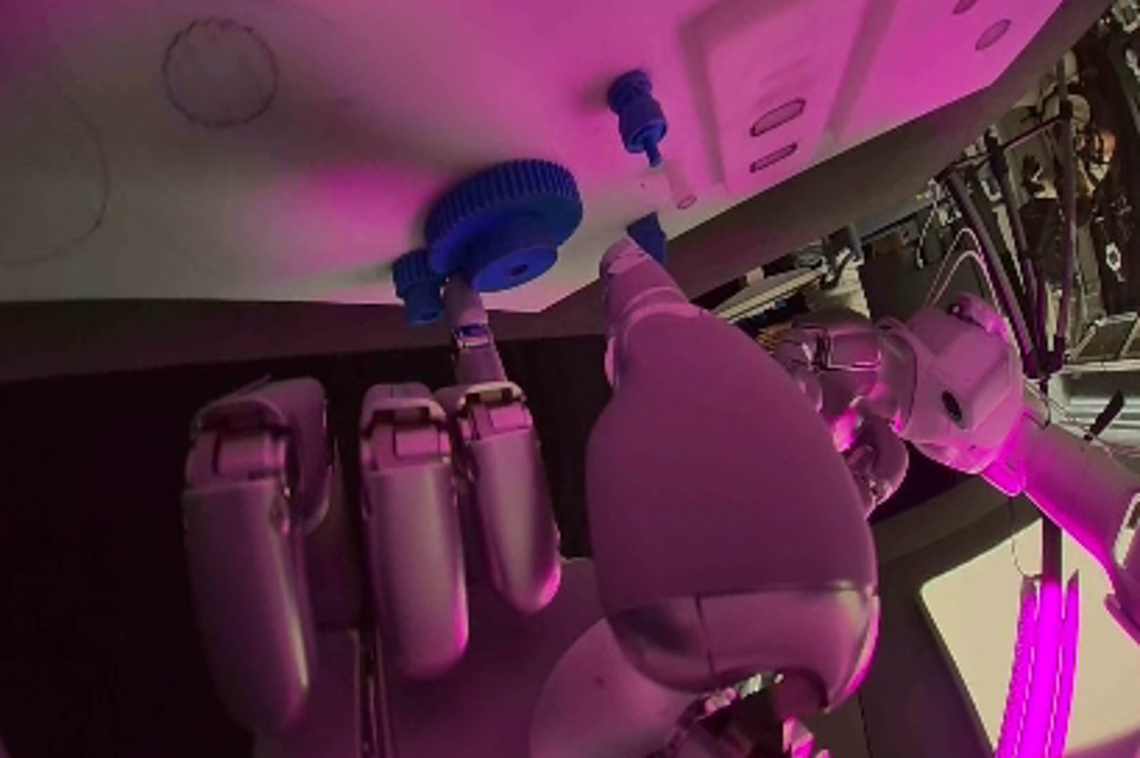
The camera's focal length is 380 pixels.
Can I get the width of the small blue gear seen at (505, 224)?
0.054m wide.
